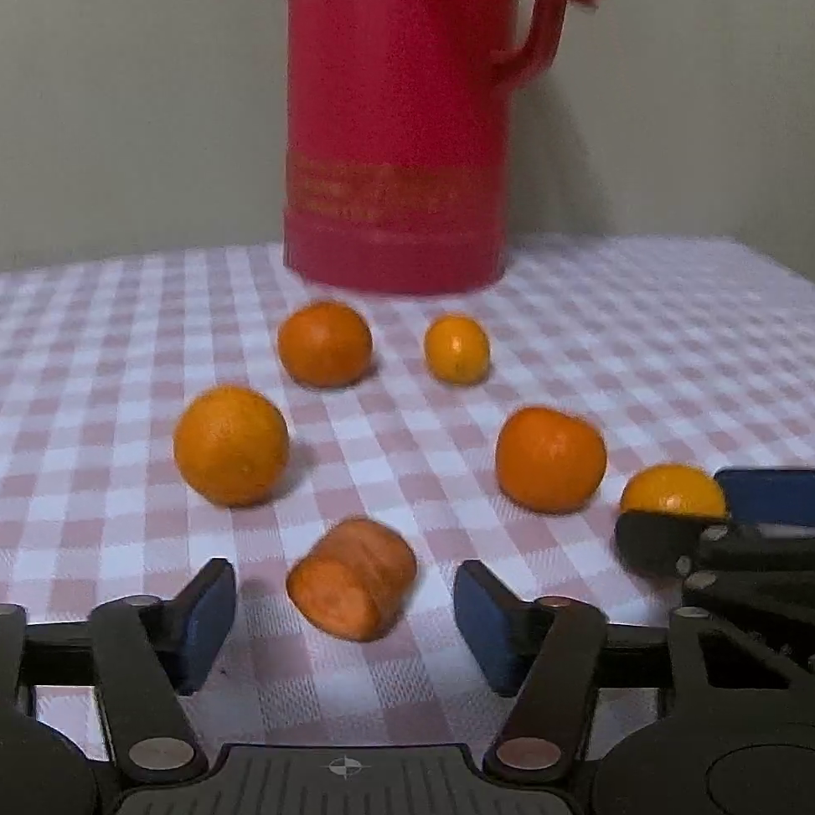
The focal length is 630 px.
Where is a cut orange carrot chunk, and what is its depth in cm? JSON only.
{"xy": [353, 579], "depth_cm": 15.6}
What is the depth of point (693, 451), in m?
0.244
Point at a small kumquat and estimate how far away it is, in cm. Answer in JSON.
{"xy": [456, 348], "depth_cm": 27.3}
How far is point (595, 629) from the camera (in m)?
0.092
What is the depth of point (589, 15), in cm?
43.5
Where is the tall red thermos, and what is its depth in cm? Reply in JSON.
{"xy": [395, 94], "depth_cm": 31.5}
